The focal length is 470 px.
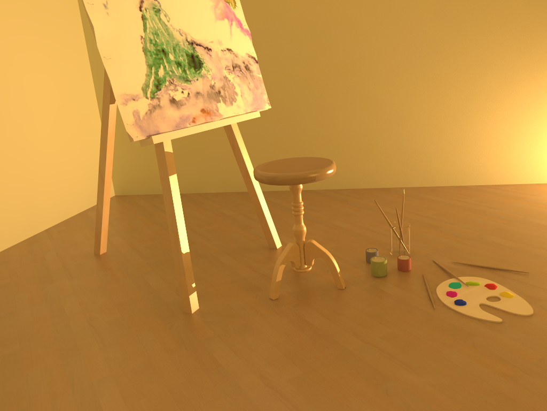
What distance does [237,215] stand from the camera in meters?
3.26

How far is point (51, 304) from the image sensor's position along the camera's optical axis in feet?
7.15

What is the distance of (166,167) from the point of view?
1947 millimetres

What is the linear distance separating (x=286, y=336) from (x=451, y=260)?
0.96 meters

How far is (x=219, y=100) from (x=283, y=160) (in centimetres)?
43

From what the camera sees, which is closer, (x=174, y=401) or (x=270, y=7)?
(x=174, y=401)

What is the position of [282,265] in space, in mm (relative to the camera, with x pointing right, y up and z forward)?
(40, -256, 2018)

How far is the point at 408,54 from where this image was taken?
3.29 metres

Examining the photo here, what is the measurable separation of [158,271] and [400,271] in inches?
47.4

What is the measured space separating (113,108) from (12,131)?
3.70ft

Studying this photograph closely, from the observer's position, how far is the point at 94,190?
3.92 meters

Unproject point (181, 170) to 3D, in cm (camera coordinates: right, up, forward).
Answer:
(-77, 29, 397)

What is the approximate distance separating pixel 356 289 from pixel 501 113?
1982 millimetres

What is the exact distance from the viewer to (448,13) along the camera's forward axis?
3.15 metres

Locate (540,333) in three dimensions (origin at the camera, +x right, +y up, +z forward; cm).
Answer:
(91, -43, 161)

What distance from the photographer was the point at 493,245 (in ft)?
7.74

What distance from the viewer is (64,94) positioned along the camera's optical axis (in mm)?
3595

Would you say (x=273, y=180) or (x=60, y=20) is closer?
(x=273, y=180)

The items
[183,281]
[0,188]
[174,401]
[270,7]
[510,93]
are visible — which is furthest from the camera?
[270,7]

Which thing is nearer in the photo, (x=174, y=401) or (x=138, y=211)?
(x=174, y=401)

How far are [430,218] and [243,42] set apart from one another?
4.86 ft

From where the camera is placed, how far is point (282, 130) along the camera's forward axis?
3.66 meters

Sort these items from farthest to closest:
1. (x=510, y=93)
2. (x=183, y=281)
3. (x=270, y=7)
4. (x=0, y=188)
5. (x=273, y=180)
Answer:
(x=270, y=7)
(x=510, y=93)
(x=0, y=188)
(x=183, y=281)
(x=273, y=180)
